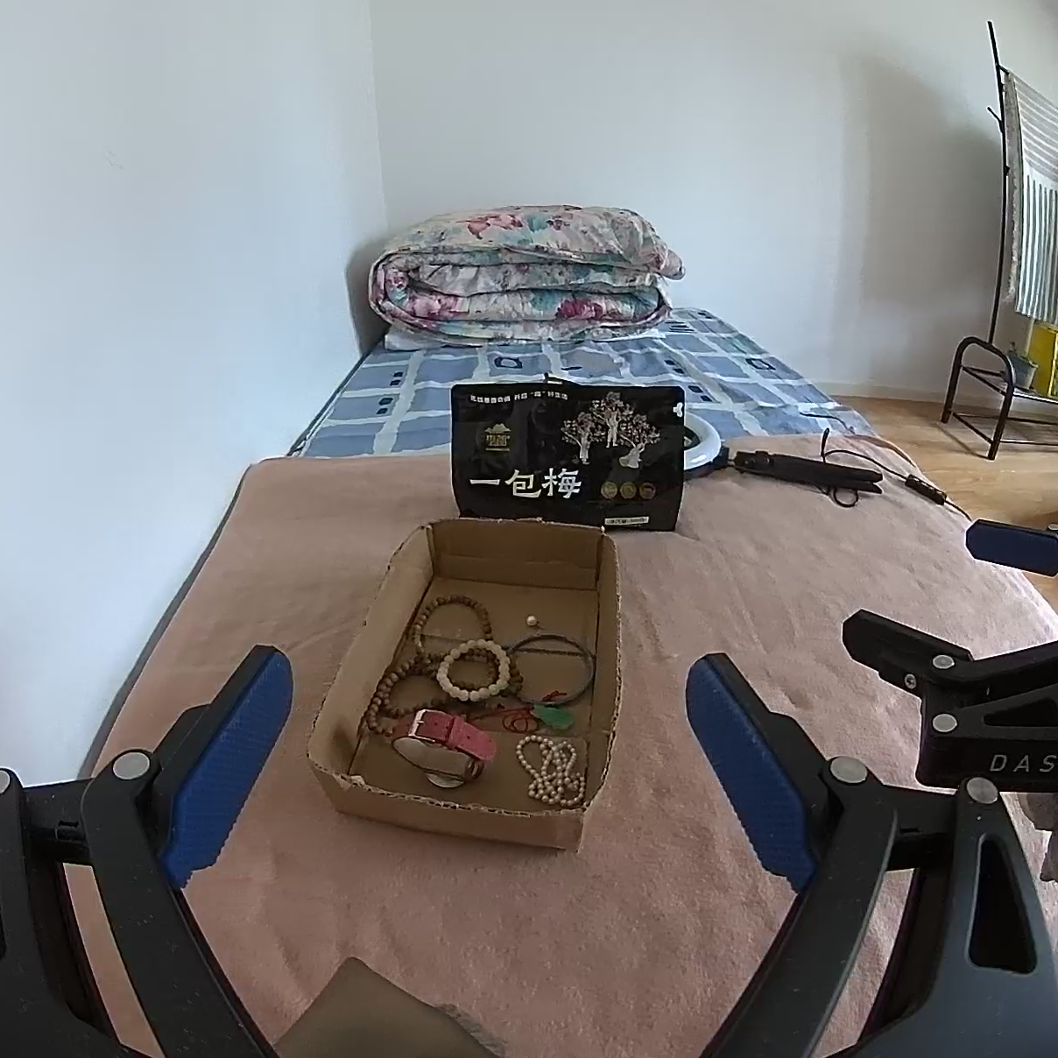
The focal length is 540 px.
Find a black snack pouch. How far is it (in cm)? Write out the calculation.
Pixel: (557, 451)
Edges: (452, 447), (682, 459)
Apparent size = √((682 − 452)² + (459 − 447)²) = 230 px
Physical size ≈ 23.4 cm
Depth = focal length × physical size ÷ apparent size = 540 × 23.4 ÷ 230 = 54.9 cm
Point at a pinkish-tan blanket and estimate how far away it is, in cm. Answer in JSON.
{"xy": [610, 957], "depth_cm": 21.3}
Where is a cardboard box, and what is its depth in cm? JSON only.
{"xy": [557, 574], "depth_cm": 47.2}
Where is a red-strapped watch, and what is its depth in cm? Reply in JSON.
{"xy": [440, 744], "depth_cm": 28.6}
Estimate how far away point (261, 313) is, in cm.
71.6
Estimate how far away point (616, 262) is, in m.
1.128
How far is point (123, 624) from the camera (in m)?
0.408
